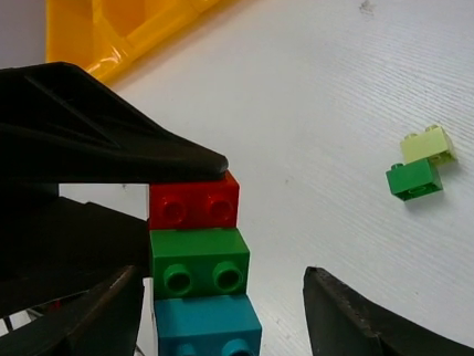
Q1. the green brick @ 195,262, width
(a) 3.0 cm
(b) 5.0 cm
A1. a

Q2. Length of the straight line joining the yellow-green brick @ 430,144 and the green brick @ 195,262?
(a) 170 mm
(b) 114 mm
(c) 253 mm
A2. c

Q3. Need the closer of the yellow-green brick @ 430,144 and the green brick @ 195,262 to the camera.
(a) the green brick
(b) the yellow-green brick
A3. a

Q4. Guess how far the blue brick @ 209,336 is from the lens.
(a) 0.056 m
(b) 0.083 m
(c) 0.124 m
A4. c

